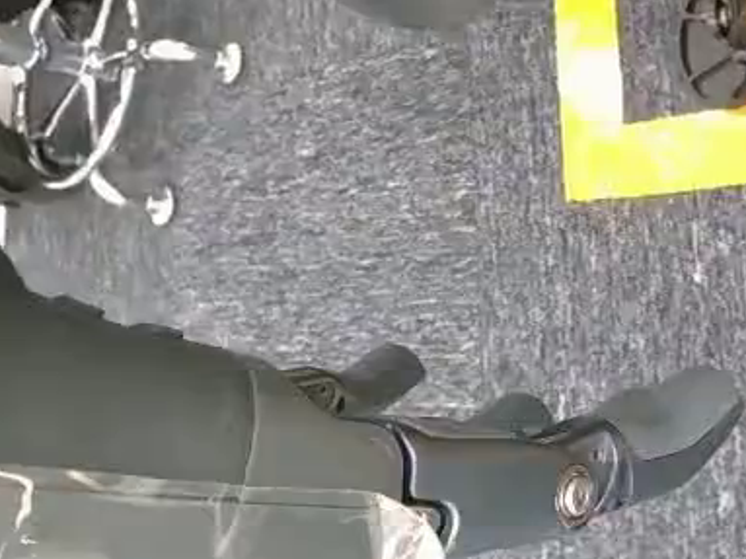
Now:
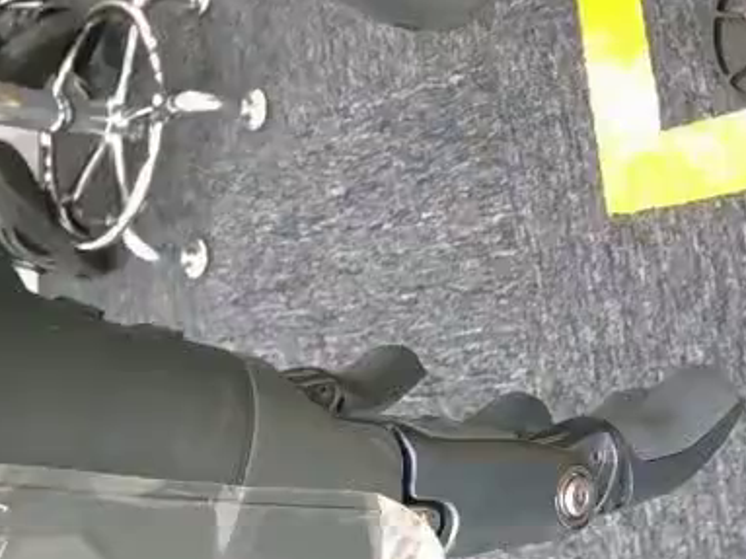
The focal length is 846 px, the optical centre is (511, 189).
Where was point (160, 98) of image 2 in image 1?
[135, 43]
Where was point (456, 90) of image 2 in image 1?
[430, 64]
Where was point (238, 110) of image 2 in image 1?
[213, 62]
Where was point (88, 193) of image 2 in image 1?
[60, 131]
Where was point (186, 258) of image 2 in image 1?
[151, 204]
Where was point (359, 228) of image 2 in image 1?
[325, 191]
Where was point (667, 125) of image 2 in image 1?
[629, 119]
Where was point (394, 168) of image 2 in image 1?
[363, 135]
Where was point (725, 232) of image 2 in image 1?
[675, 228]
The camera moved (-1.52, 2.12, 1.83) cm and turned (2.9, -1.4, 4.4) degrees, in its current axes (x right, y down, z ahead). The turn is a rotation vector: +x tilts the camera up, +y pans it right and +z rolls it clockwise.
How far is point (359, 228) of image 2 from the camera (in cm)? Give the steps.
Same point in image 1: (325, 191)
Lens distortion: small
Corrected for the turn = (325, 191) rotated by (-2.9, 1.4, -4.4) degrees = (349, 247)
Shift in y = 247 - 228 = 19 px
Pixels from centre = 247 - 189 = 58 px
Depth = (focal length × move down - pixels from centre × move ahead) / shift = (846 × 2.12 - 58 × 1.83) / 19 = (1793.52 - 106.14) / 19 = 1687.38 / 19 = 88.8 cm
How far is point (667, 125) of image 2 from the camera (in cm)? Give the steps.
Same point in image 1: (629, 119)
Lens distortion: small
Corrected for the turn = (629, 119) rotated by (-2.9, 1.4, -4.4) degrees = (646, 152)
Shift in y = 152 - 125 = 27 px
Pixels from centre = 152 - 189 = -37 px
Depth = (focal length × move down - pixels from centre × move ahead) / shift = (846 × 2.12 - (-37) × 1.83) / 27 = (1793.52 - (-67.71)) / 27 = 1861.23 / 27 = 68.9 cm
